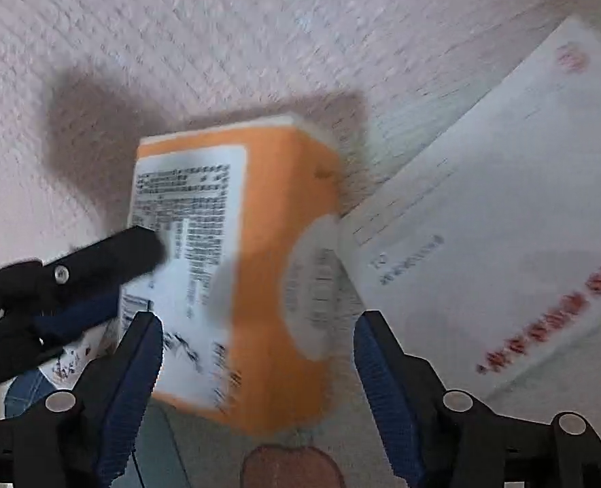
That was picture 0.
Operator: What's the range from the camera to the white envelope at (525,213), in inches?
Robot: 6
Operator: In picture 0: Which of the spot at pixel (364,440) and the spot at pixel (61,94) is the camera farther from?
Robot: spot at pixel (61,94)
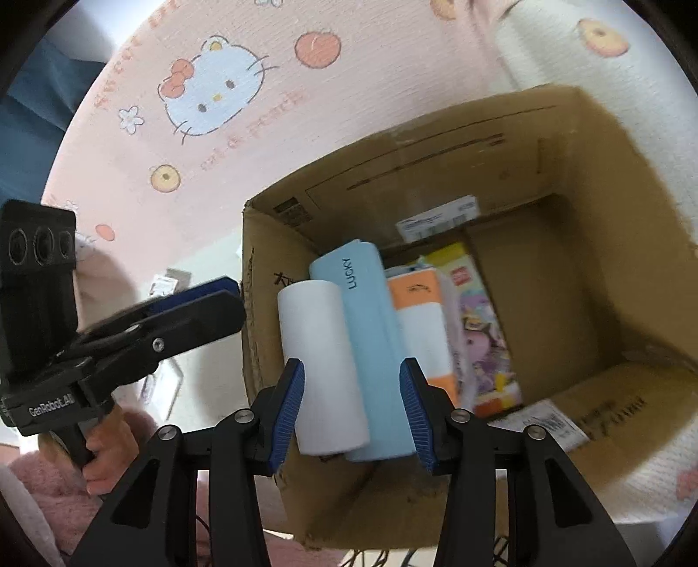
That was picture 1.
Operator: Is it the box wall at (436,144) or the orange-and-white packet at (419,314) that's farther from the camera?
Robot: orange-and-white packet
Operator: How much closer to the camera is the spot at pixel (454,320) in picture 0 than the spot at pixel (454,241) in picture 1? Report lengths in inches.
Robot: 6
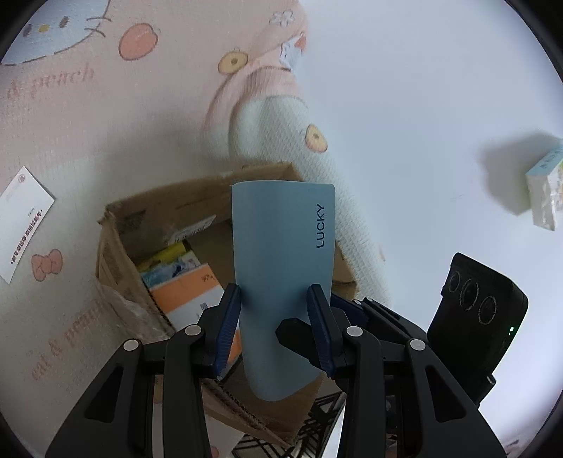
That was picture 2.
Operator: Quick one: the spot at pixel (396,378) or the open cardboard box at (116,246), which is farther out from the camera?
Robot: open cardboard box at (116,246)
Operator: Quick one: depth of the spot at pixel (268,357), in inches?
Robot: 5
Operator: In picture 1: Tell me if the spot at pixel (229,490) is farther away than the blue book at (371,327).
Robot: No
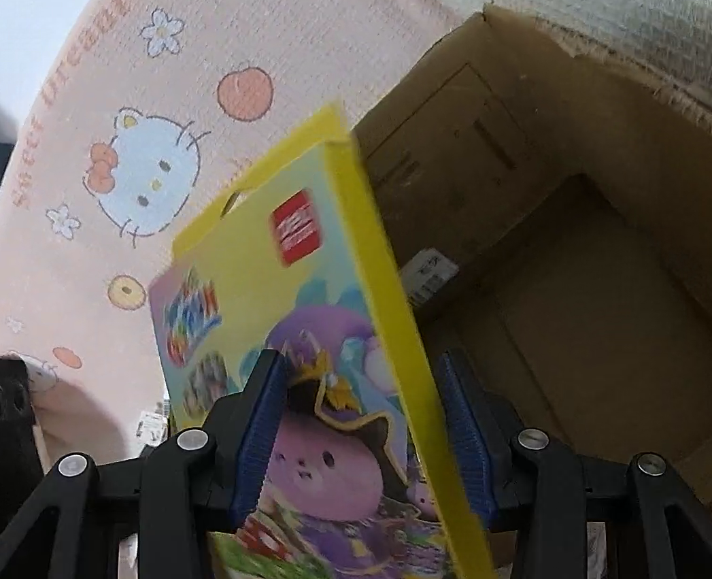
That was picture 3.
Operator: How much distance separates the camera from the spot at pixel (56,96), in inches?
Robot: 15
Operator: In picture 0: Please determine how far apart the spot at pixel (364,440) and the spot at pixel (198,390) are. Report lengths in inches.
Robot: 3
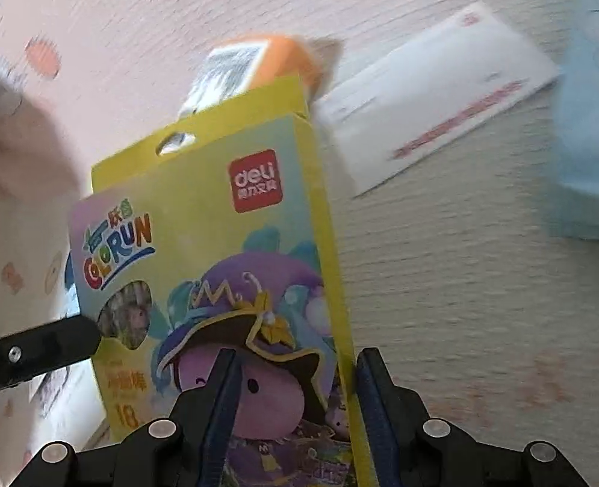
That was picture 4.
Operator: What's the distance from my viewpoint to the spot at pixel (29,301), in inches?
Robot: 19
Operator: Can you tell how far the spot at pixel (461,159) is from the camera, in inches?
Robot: 6
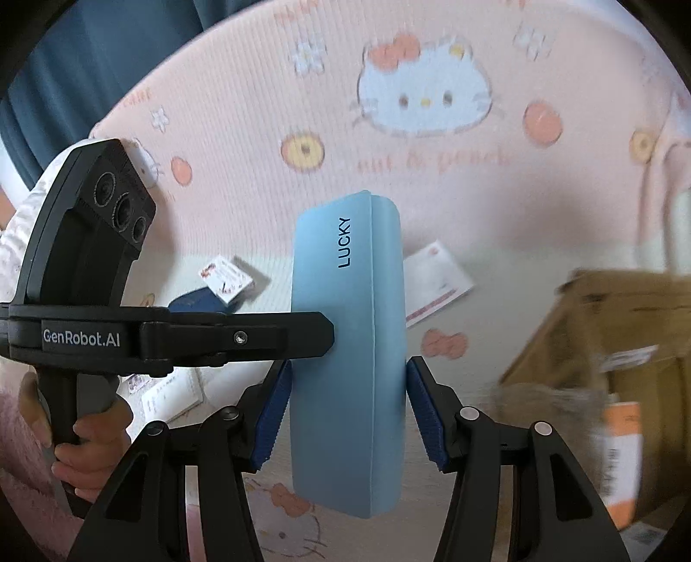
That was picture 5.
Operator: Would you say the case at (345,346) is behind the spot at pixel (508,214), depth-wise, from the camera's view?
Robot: No
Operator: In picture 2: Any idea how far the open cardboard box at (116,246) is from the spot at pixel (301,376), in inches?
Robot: 6
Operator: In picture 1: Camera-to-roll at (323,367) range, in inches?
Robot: 6
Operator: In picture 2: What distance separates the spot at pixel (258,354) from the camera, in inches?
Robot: 5
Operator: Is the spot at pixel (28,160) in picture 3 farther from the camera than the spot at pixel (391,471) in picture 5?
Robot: Yes
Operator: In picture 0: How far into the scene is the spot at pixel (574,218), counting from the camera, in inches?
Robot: 5
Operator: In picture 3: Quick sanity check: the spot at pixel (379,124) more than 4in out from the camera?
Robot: Yes
